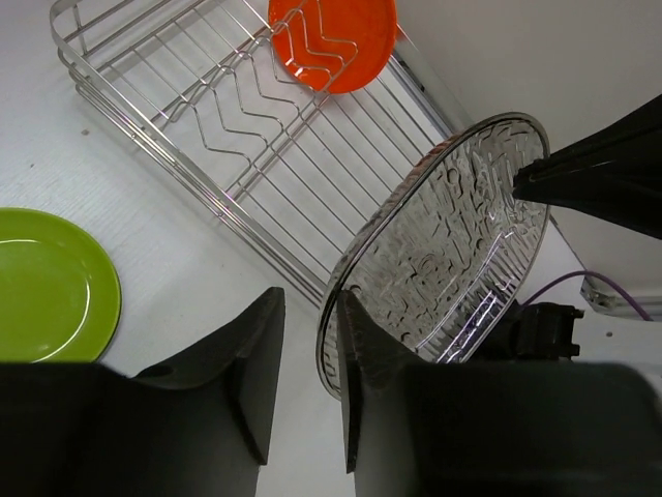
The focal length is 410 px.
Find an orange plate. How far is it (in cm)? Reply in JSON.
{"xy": [366, 23], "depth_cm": 44.3}
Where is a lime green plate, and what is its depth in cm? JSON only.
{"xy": [60, 299], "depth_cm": 34.3}
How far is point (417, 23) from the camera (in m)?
0.632
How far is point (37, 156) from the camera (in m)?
0.357
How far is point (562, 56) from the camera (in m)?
0.552
